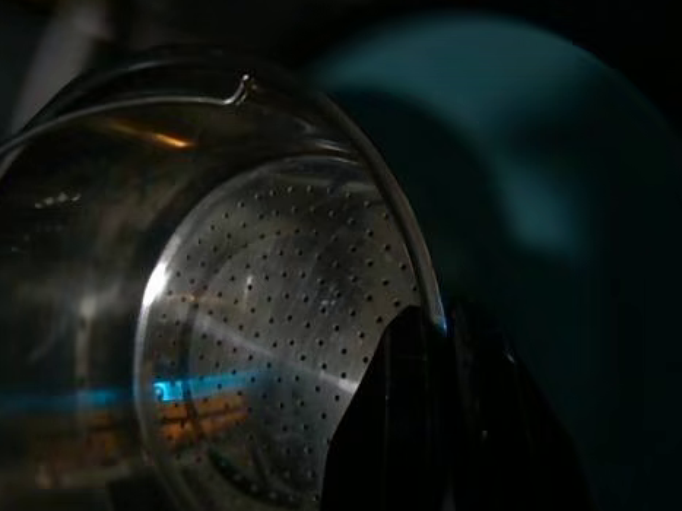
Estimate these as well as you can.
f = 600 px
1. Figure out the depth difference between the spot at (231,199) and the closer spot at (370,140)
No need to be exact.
84 mm
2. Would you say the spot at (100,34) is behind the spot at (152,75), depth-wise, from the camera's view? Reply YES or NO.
YES
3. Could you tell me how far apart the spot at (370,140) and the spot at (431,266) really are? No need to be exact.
26 mm
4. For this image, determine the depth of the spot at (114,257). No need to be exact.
200 mm
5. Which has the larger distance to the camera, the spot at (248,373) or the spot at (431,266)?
The spot at (248,373)
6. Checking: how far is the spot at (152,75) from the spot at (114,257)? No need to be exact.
70 mm
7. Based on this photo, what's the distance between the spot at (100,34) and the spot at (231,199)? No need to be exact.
350 mm
